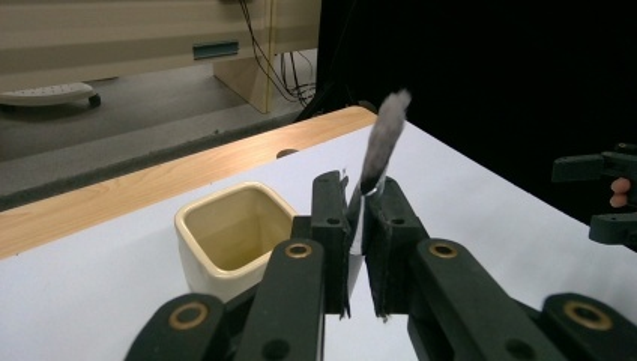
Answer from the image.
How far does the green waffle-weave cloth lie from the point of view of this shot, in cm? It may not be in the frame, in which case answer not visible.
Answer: not visible
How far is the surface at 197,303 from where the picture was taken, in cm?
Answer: Roughly 5.8 centimetres.
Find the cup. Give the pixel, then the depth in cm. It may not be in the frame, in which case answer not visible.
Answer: 233,232, 29.5 centimetres
